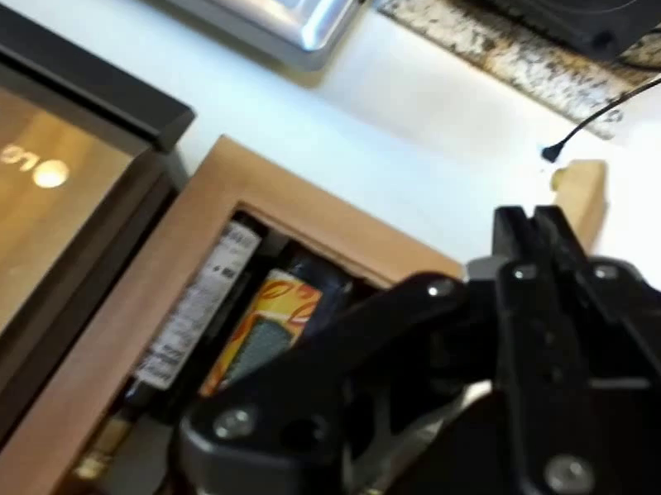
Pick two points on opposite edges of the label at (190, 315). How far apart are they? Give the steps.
Physical size ≈ 14.5 cm
Opposite edges: (148, 383), (246, 227)
Size in the image = √((246 - 148)² + (383 - 227)²) = 184 px
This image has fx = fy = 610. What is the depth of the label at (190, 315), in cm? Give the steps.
Distance = focal length × physical size / size in the image = 610 × 14.5 / 184 = 48.1 cm
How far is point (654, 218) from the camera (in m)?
0.948
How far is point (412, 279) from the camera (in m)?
0.123
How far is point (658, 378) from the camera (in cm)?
9.2
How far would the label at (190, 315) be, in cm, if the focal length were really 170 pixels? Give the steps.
Distance = focal length × physical size / size in the image = 170 × 14.5 / 184 = 13.4 cm
